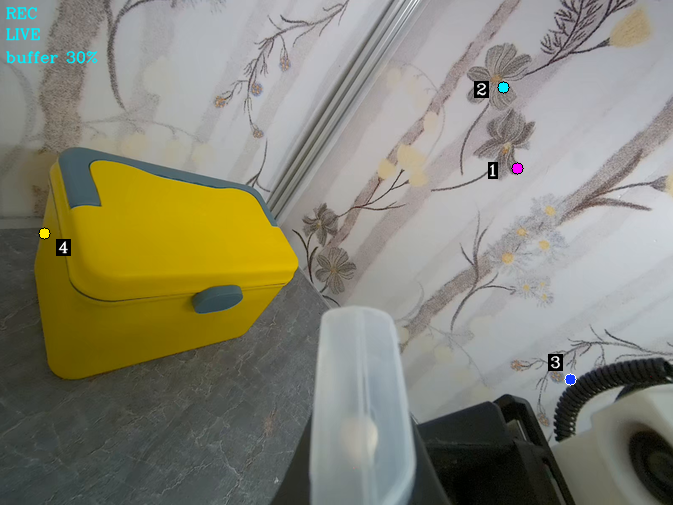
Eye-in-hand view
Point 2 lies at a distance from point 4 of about 0.629 m.
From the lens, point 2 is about 0.455 m away.
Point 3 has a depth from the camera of 0.450 m.
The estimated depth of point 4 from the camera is 0.285 m.
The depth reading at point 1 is 0.456 m.
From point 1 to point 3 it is 0.350 m.
